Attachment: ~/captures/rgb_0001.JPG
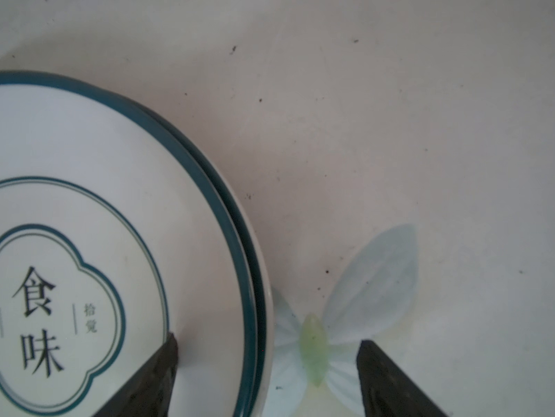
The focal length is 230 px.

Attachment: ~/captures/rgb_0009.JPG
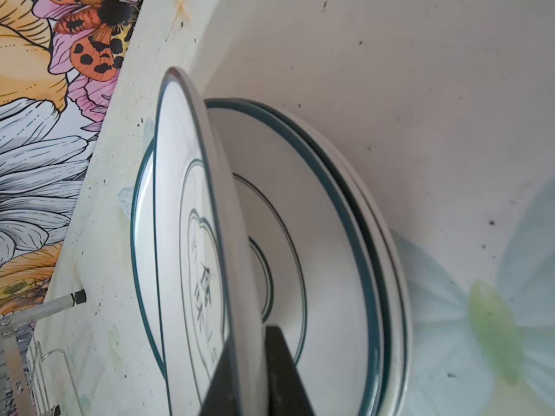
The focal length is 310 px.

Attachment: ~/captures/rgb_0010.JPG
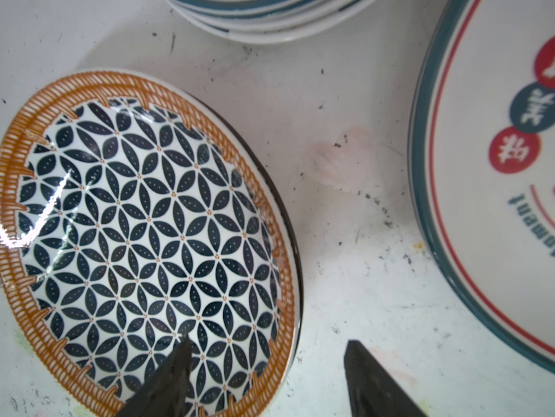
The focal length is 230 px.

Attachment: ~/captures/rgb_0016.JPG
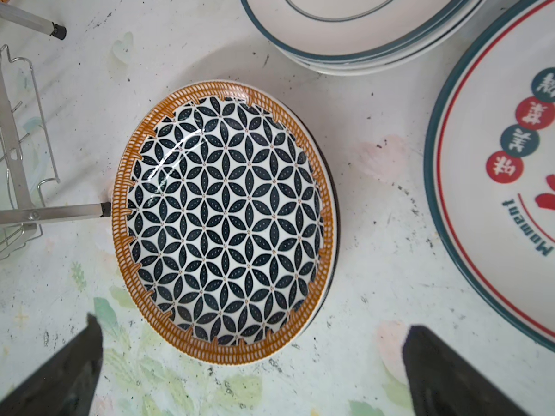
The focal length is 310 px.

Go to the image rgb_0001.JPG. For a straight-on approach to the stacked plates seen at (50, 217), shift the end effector 9 centimetres to the left and 5 centimetres up.
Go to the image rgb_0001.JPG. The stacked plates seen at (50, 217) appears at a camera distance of 10 centimetres.
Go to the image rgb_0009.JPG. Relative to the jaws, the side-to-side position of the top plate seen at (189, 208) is 4 centimetres to the left.
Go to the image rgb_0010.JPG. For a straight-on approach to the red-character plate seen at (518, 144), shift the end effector 11 centimetres to the right and 7 centimetres up.
